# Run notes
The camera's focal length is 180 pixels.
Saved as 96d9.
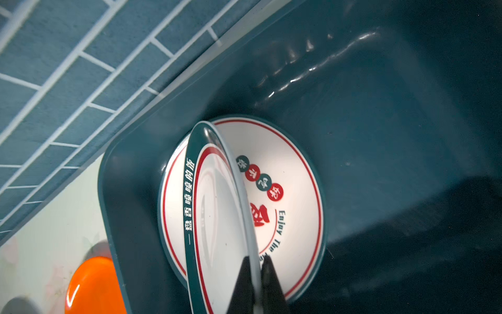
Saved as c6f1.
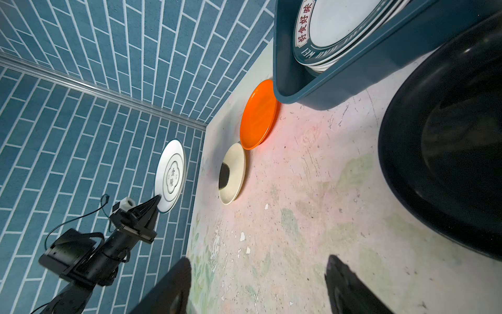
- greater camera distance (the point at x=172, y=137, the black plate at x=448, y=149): the point at x=172, y=137
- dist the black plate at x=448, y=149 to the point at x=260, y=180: 10.6in
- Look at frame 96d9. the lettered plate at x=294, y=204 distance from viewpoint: 7.1in
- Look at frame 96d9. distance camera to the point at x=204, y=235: 7.4in
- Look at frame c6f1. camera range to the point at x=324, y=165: 9.2in
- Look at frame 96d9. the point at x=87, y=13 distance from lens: 6.7in
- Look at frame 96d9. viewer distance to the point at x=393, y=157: 6.8in
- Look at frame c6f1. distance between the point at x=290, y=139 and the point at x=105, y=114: 32.7in
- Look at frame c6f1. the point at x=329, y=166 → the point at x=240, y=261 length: 10.2in
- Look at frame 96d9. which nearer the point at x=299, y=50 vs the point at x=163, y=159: the point at x=299, y=50
